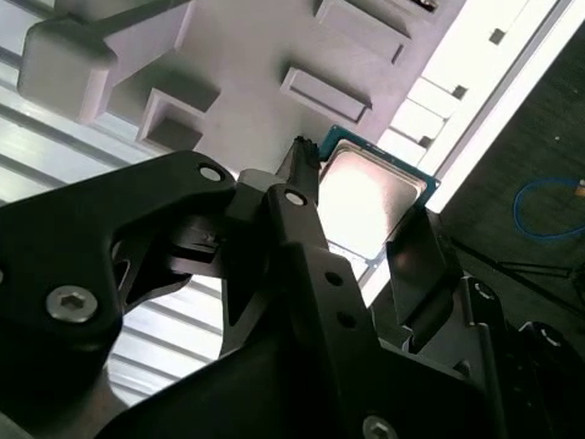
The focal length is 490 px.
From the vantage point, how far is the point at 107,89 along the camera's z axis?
192mm

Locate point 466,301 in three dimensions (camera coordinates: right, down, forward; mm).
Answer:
(42, 20, 112)

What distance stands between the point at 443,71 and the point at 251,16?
0.412 feet

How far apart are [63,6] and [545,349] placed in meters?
0.323

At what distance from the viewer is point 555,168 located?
1.210 metres

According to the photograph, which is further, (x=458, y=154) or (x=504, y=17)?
(x=458, y=154)

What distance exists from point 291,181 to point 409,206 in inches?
1.70

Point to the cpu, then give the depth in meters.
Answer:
(371,179), 0.148 meters

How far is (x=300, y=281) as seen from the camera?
0.086 m

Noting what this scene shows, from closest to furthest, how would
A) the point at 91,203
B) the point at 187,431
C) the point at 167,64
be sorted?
1. the point at 187,431
2. the point at 91,203
3. the point at 167,64

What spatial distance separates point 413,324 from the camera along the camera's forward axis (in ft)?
0.432

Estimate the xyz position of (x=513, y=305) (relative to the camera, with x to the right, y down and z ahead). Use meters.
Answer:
(0.673, 0.261, 1.426)

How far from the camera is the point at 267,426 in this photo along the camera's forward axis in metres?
0.067

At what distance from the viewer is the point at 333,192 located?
150 millimetres

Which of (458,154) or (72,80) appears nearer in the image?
(72,80)

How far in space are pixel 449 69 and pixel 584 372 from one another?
0.798ft

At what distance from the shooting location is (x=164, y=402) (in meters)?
0.065

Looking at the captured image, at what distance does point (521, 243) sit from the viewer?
4.388ft
